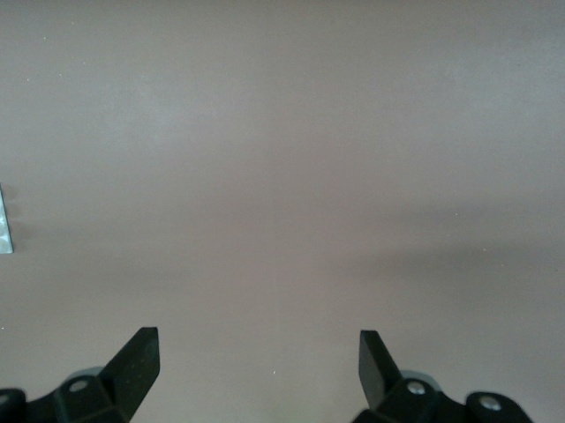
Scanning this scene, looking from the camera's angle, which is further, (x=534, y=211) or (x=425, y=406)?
(x=534, y=211)

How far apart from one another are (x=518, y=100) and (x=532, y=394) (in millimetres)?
515

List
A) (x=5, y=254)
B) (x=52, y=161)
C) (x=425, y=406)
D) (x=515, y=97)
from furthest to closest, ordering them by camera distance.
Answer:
(x=5, y=254) > (x=52, y=161) > (x=515, y=97) > (x=425, y=406)

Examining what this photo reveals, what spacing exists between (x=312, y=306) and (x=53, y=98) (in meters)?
0.56

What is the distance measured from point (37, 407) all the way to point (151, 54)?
543 millimetres

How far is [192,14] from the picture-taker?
1.690ft

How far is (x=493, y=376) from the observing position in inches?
23.94

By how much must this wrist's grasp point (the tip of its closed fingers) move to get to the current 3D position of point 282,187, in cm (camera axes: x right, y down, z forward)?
(0.8, -10.2, 39.7)

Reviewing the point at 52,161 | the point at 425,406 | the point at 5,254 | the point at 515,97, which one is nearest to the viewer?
the point at 425,406

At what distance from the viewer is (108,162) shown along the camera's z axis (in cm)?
56.8

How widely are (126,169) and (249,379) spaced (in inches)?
17.24

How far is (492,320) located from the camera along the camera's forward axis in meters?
0.59

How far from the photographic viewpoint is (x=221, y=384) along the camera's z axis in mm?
641

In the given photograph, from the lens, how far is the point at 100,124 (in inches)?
21.89

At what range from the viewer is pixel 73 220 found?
23.28 inches

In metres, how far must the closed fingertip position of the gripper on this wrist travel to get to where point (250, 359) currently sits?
0.51

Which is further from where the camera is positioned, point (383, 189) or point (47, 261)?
point (47, 261)

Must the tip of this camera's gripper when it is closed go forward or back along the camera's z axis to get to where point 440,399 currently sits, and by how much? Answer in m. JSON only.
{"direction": "back", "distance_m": 0.062}

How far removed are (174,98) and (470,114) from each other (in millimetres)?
463

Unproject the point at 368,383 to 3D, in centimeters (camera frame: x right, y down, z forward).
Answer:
(3.2, 6.5, 12.8)

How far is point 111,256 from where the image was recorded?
601 millimetres

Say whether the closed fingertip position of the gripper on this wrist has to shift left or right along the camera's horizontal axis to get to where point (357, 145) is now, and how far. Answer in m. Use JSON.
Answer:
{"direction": "right", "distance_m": 0.125}

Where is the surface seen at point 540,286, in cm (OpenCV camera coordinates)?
(43.2, 12.5, 57.1)

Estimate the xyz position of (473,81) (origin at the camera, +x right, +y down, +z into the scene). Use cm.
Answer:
(28.7, -20.0, 51.4)

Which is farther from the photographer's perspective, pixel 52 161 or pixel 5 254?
pixel 5 254

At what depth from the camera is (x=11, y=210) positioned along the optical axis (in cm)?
59.3

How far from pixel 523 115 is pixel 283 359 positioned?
56.8 centimetres
